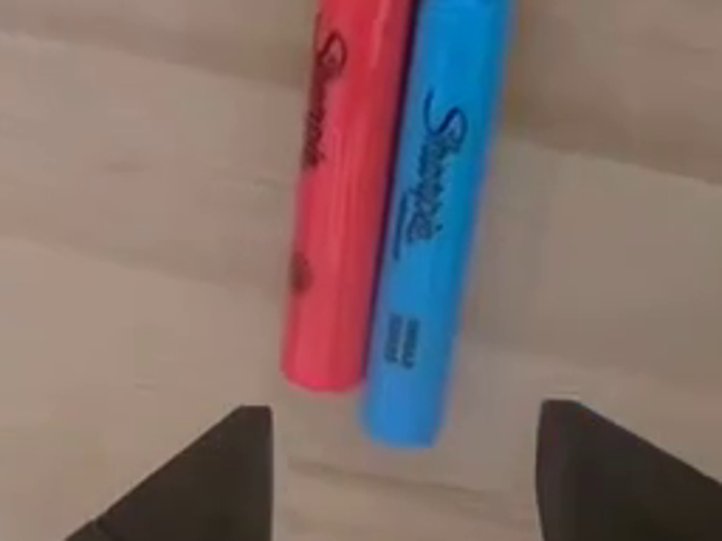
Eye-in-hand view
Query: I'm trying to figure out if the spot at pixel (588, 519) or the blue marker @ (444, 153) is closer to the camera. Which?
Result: spot at pixel (588, 519)
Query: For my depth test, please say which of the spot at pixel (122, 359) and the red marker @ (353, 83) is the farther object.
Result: spot at pixel (122, 359)
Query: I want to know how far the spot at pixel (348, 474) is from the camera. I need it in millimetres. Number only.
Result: 215
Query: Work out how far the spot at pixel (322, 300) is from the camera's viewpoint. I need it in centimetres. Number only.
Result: 18.2
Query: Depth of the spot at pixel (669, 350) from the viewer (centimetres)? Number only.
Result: 19.5
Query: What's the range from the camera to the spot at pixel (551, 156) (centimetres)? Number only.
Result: 18.1
